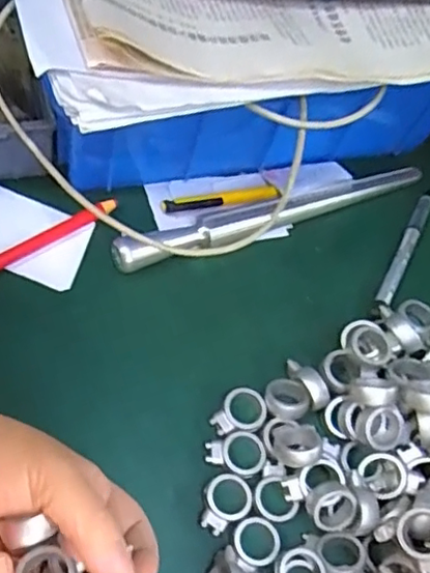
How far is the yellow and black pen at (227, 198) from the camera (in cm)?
40.9
